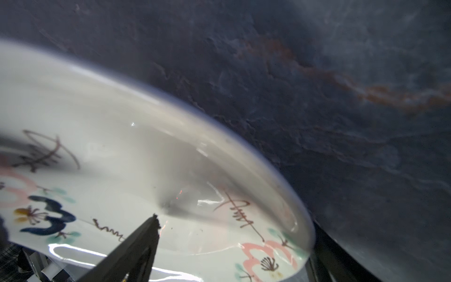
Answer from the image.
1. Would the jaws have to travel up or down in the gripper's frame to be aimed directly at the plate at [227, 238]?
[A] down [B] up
[A]
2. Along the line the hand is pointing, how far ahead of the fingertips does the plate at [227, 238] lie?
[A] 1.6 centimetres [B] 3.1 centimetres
[A]
